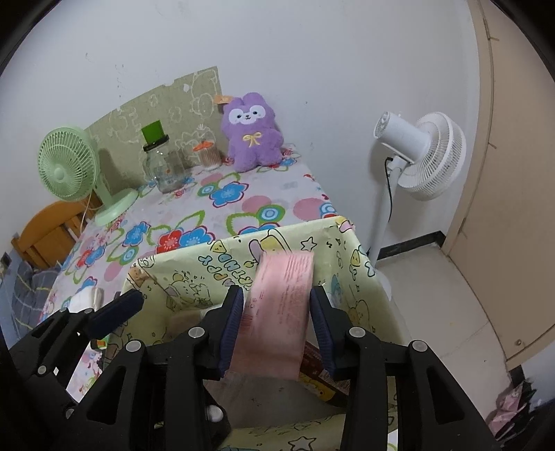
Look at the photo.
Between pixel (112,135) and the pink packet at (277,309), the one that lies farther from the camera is pixel (112,135).
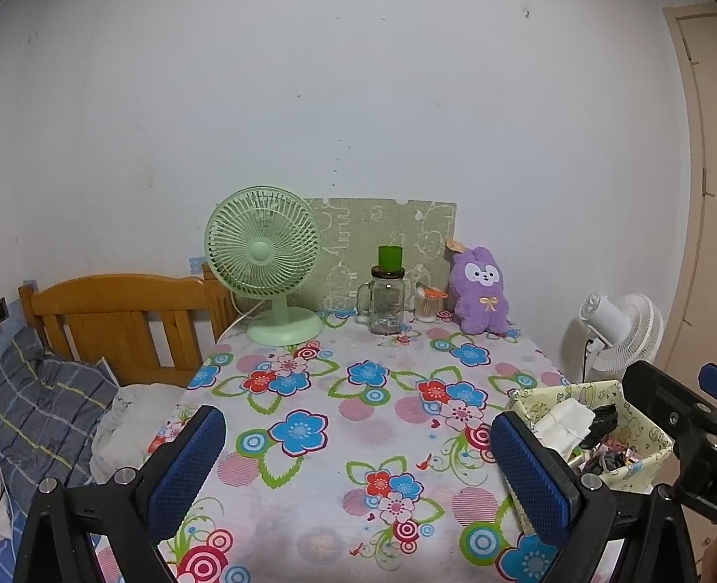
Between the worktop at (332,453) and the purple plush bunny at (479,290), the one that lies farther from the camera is the purple plush bunny.
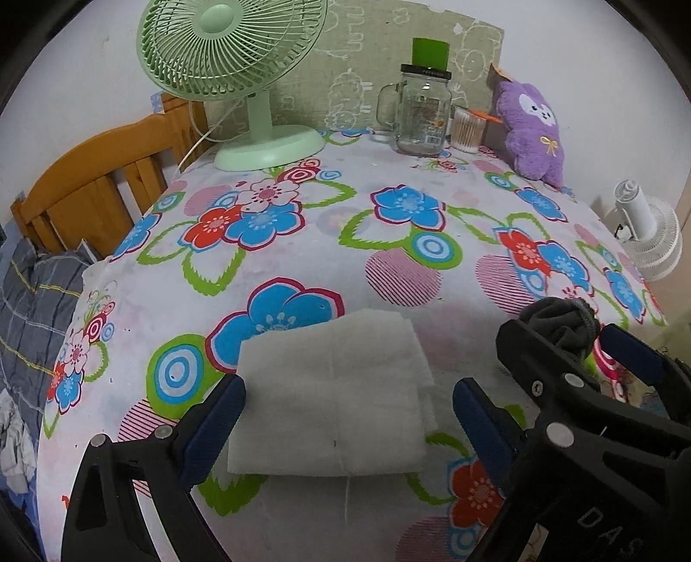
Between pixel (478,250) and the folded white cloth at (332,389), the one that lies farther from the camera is pixel (478,250).
